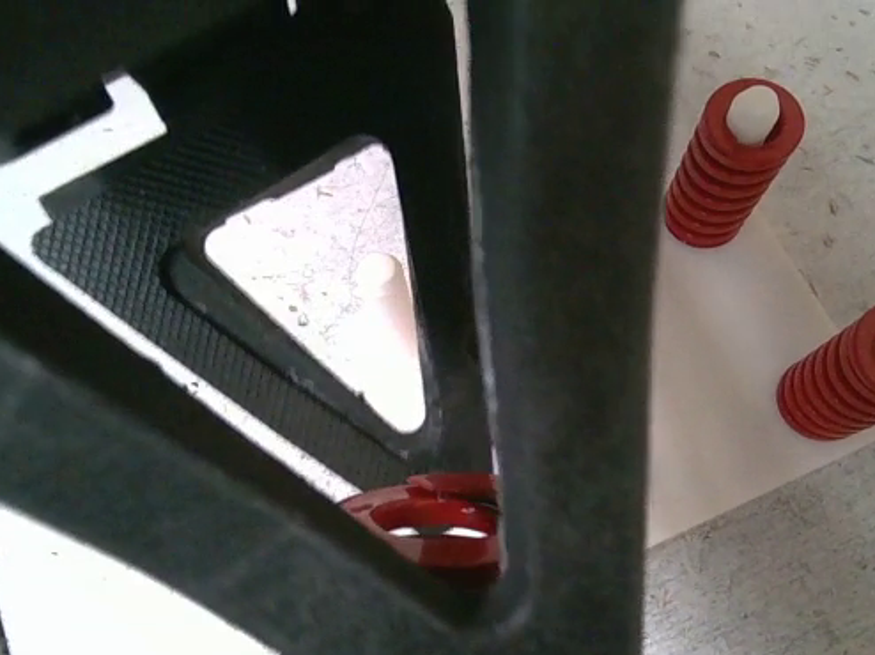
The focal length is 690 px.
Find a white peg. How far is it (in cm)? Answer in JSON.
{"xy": [755, 110], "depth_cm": 19.7}
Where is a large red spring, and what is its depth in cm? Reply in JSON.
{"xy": [725, 176], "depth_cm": 21.0}
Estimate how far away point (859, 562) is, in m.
0.231
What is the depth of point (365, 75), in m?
0.083
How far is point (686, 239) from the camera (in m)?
0.247
